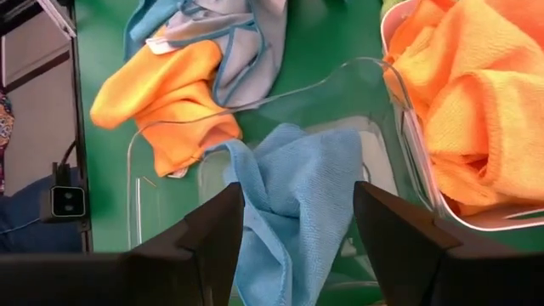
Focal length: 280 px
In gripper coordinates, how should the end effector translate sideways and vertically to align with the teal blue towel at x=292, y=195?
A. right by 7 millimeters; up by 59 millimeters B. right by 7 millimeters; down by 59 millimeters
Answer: B. right by 7 millimeters; down by 59 millimeters
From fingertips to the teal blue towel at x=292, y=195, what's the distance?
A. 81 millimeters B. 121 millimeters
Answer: B. 121 millimeters
